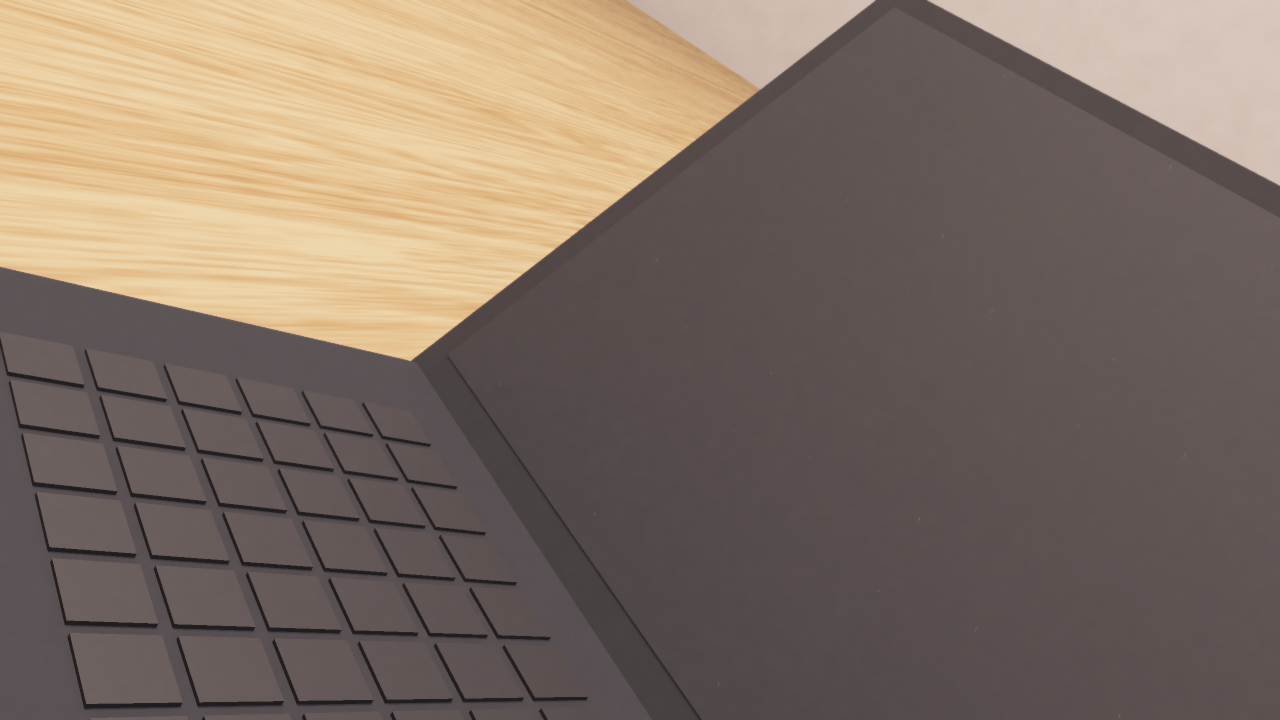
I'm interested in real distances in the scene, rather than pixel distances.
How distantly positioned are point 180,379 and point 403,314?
5.92 inches

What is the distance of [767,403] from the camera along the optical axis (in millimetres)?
307

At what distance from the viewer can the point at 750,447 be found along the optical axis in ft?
0.987

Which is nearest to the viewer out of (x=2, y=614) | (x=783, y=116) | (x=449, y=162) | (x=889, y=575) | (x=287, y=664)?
(x=2, y=614)

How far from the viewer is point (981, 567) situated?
0.849ft

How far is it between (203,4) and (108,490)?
50.8 centimetres

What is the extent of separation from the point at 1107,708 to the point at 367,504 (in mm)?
172

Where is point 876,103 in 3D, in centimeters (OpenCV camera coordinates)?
(7.3, -8.0, 35.5)

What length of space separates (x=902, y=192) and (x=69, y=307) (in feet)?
0.739

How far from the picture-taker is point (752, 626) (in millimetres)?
272

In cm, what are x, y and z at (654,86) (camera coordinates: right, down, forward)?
(2.1, -39.6, 165.6)

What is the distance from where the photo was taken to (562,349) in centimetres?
34.6

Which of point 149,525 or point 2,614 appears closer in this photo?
point 2,614

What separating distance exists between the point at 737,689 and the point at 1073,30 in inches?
111.84

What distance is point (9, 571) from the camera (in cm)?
20.1

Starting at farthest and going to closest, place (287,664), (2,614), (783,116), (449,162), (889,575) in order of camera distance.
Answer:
1. (449,162)
2. (783,116)
3. (889,575)
4. (287,664)
5. (2,614)

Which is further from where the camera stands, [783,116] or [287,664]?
[783,116]

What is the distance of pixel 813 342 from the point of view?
0.312 m

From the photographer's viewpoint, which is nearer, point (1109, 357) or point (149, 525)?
point (149, 525)

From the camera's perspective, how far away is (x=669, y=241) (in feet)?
1.165

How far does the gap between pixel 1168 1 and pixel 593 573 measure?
2.820 metres

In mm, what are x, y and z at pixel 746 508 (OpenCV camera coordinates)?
(27, 38, 291)

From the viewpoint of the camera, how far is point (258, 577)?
234mm
